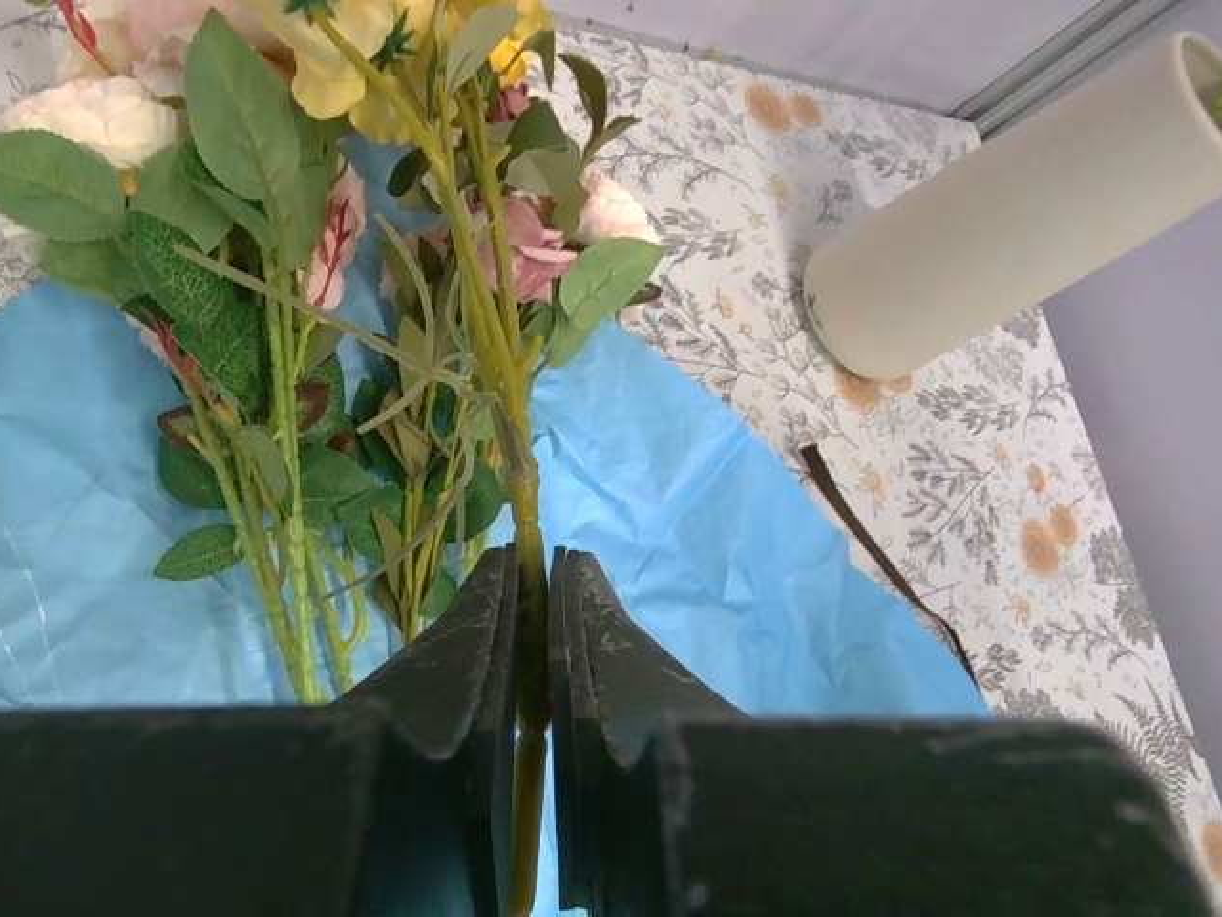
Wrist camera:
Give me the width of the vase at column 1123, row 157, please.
Edge to edge, the vase at column 1123, row 157 spans 8.2 cm.
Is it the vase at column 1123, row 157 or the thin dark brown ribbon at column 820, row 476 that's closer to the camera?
Comparing the vase at column 1123, row 157 with the thin dark brown ribbon at column 820, row 476, the nearer to the camera is the vase.
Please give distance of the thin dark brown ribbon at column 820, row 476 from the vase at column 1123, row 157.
Measured point to point, the thin dark brown ribbon at column 820, row 476 and the vase at column 1123, row 157 are 20.8 cm apart.
